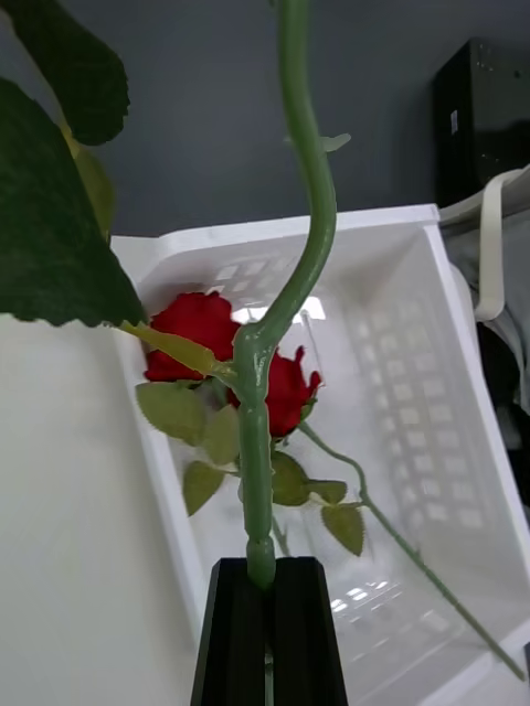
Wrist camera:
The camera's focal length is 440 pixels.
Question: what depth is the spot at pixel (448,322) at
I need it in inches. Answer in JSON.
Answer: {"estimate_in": 14.6}

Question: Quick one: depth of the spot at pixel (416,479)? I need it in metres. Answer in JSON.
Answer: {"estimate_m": 0.440}

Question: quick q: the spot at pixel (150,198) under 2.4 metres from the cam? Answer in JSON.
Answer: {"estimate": true}

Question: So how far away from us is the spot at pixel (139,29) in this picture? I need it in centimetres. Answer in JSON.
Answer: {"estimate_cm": 124.2}

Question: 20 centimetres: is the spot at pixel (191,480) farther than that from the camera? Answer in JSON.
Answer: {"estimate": true}

